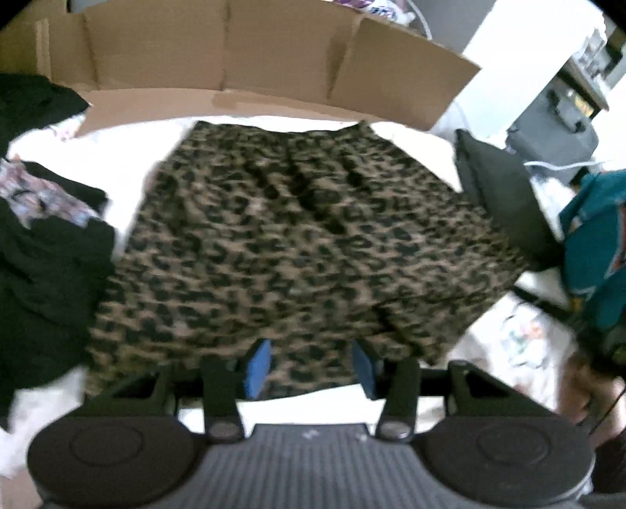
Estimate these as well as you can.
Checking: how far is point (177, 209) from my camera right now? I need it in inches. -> 13 in.
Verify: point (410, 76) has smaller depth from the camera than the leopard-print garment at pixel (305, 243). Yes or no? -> No.
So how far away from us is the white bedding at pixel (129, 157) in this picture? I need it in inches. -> 14 in.
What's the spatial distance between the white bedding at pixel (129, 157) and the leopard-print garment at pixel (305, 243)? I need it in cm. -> 30 cm.
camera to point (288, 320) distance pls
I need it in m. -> 0.31 m.
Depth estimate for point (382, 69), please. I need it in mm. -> 420 mm.
